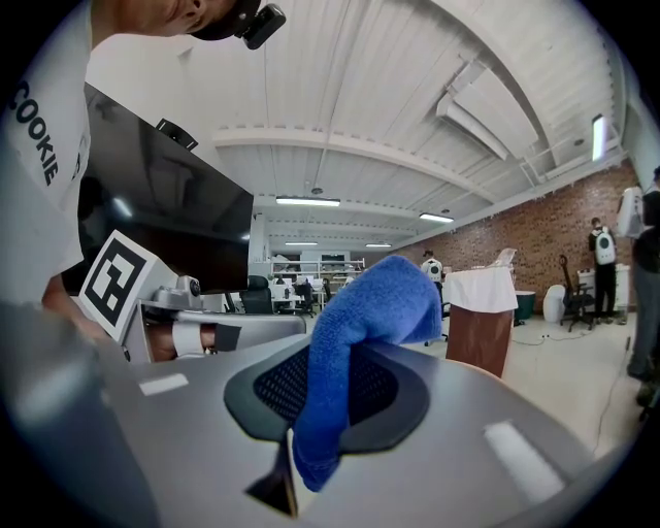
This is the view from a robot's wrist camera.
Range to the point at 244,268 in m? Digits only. 0.95
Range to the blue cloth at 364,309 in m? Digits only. 0.08
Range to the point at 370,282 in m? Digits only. 0.09
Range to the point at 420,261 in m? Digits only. 5.05
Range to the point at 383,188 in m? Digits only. 2.84
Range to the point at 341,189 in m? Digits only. 2.91
